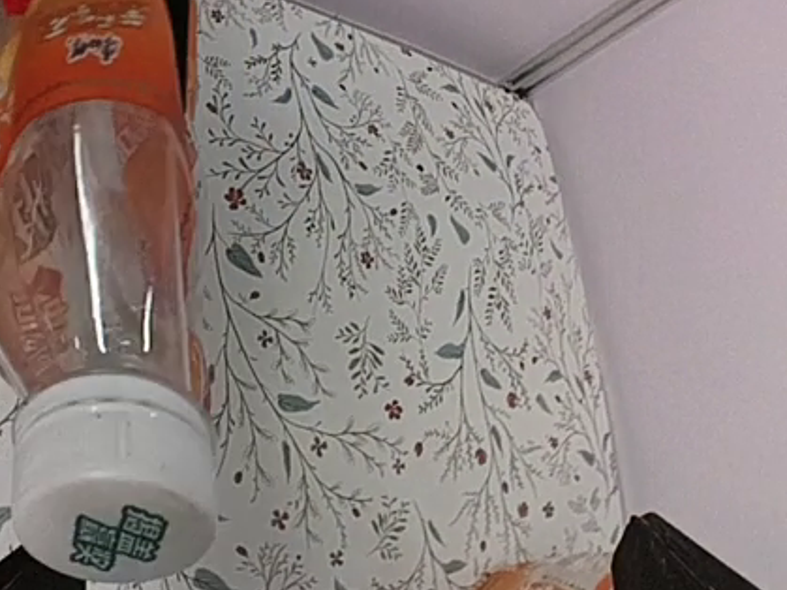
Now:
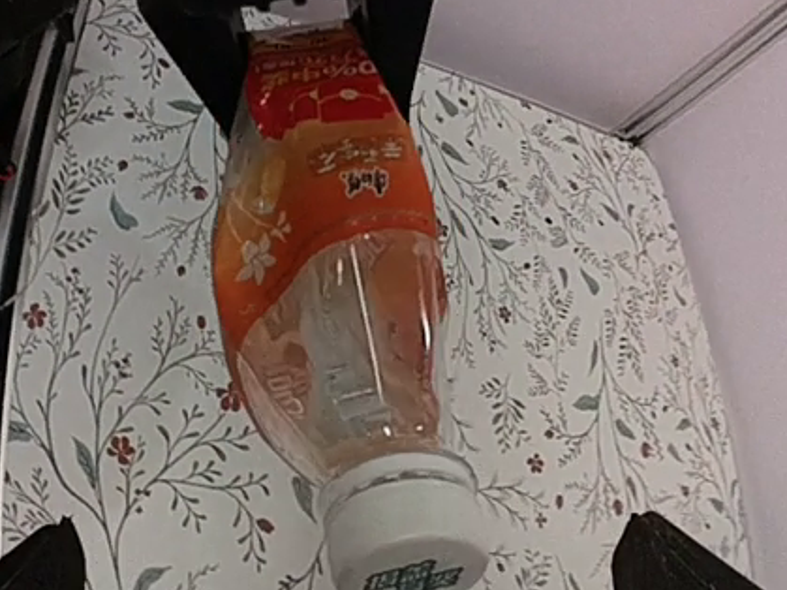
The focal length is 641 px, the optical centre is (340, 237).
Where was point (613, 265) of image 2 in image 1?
[486, 215]
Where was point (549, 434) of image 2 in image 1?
[409, 381]
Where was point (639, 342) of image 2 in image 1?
[510, 293]
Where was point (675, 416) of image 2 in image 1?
[545, 367]
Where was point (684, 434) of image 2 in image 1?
[554, 386]
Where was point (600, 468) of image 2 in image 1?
[462, 417]
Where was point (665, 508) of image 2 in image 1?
[534, 458]
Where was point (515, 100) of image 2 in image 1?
[395, 46]
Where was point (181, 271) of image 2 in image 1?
hidden
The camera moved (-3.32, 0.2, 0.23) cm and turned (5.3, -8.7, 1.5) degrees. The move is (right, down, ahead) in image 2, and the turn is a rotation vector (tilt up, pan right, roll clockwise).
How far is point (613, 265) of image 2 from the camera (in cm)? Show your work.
Match in image 1: (486, 215)
Lens distortion: too large to triangulate
Depth ≈ 62.9 cm
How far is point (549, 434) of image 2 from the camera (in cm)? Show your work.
Match in image 1: (409, 381)
Lens distortion: too large to triangulate
Depth ≈ 48.6 cm
